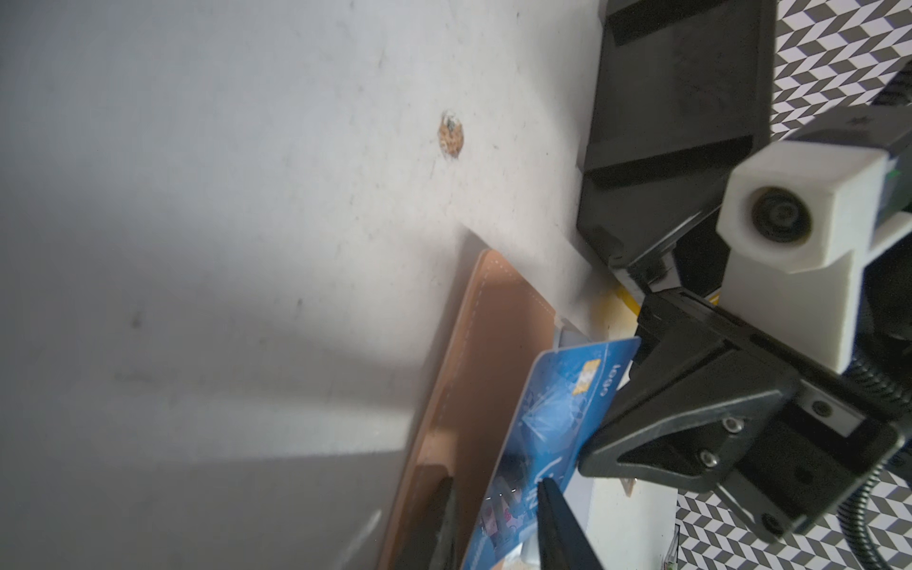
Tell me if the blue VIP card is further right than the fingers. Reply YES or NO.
YES
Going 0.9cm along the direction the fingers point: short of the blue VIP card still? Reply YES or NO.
YES
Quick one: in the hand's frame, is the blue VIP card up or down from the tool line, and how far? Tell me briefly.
2.0cm up in the wrist view.
